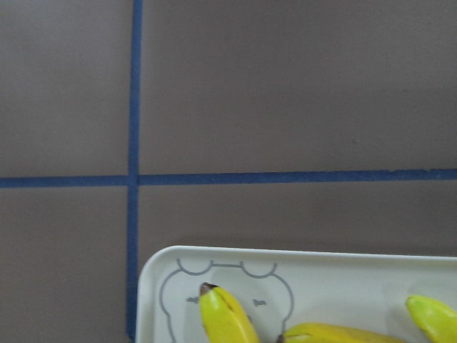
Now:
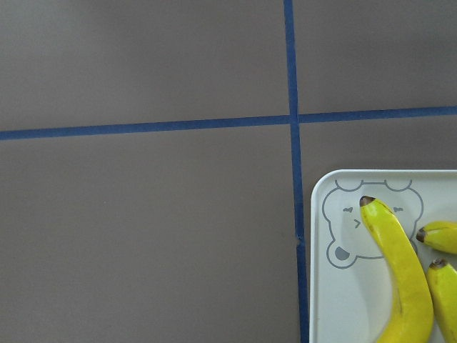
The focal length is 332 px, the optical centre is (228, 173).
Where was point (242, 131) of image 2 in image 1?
[70, 194]
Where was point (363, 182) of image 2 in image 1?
[212, 264]
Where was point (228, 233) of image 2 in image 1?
[38, 324]
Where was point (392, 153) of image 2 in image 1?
[253, 227]
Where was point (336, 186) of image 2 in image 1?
[179, 268]
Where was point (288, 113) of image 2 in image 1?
[126, 173]
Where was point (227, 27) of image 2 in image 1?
[66, 77]
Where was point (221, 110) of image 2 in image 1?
[48, 168]
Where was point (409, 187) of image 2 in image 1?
[273, 273]
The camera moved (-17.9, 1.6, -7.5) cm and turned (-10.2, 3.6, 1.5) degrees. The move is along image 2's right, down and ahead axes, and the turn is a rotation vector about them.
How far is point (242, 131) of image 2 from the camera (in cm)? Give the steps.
In image 1: (70, 194)
Lens distortion: small
With the camera's turn undone = (70, 194) rotated by (10.2, -3.6, -1.5) degrees = (43, 139)
Parallax in x = 43 - 242 = -199 px
Pixels from centre = 43 - 228 = -185 px
Depth = (focal length * move right - pixels from centre * move ahead) / parallax = (332 * (-17.9) - (-185) * (-7.5)) / (-199) = (-5942.8 - 1387.5) / (-199) = -7330.3 / (-199) = 36.8 cm
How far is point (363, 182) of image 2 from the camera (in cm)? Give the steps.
In image 1: (212, 264)
Lens distortion: small
With the camera's turn undone = (212, 264) rotated by (10.2, -3.6, -1.5) degrees = (193, 204)
Parallax in x = 193 - 363 = -170 px
Pixels from centre = 193 - 228 = -35 px
Depth = (focal length * move right - pixels from centre * move ahead) / parallax = (332 * (-17.9) - (-35) * (-7.5)) / (-170) = (-5942.8 - 262.5) / (-170) = -6205.3 / (-170) = 36.5 cm
